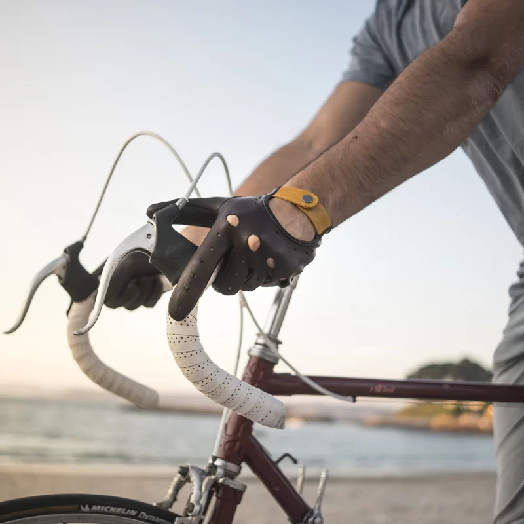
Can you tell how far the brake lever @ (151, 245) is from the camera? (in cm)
Approximately 78.6 centimetres.
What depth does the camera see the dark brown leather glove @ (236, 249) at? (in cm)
Approximately 76.5 centimetres.
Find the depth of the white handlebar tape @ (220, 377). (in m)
Approximately 0.823 metres.
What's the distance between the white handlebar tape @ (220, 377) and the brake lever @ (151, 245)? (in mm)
Approximately 150 millimetres.
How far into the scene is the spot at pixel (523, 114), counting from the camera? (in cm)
Approximately 112.7 centimetres.
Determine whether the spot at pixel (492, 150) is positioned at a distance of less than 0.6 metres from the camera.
No.
